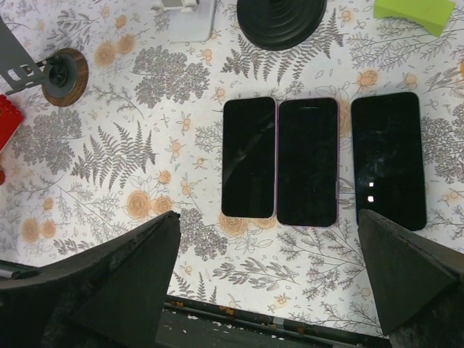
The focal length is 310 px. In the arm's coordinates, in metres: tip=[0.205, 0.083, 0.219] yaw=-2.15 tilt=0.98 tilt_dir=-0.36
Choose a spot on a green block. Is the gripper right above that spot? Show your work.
Green block: at (435, 17)
Going straight down, the gripper lands at: (330, 206)
Error right in the image ≈ 0.112 m
Error up in the image ≈ 0.188 m
Image right, in the arm's axes = (cos(yaw), sin(yaw)) = (cos(-2.15), sin(-2.15)) = (-0.547, -0.837)
Image up, in the arm's axes = (-sin(yaw), cos(yaw)) = (0.837, -0.547)
Move = error right × image right + error up × image up = 0.112 × (-0.547, -0.837) + 0.188 × (0.837, -0.547) = (0.096, -0.197) m
New position = tip + move = (0.205, 0.083) + (0.096, -0.197) = (0.301, -0.114) m
Distance to move = √(0.096² + (-0.197)²) = 0.219 m
Lined up (within 0.02 m)? 0.219 ≥ 0.02, so no
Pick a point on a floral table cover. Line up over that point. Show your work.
Floral table cover: at (110, 159)
Going straight down, the gripper lands at: (330, 206)
Error right in the image ≈ -0.318 m
Error up in the image ≈ 0.069 m
Image right, in the arm's axes = (cos(yaw), sin(yaw)) = (cos(-2.15), sin(-2.15)) = (-0.547, -0.837)
Image up, in the arm's axes = (-sin(yaw), cos(yaw)) = (0.837, -0.547)
Move = error right × image right + error up × image up = -0.318 × (-0.547, -0.837) + 0.069 × (0.837, -0.547) = (0.232, 0.228) m
New position = tip + move = (0.205, 0.083) + (0.232, 0.228) = (0.437, 0.311) m
Distance to move = √(0.232² + 0.228²) = 0.325 m
Already lined up (within 0.02 m)? 0.325 ≥ 0.02, so no
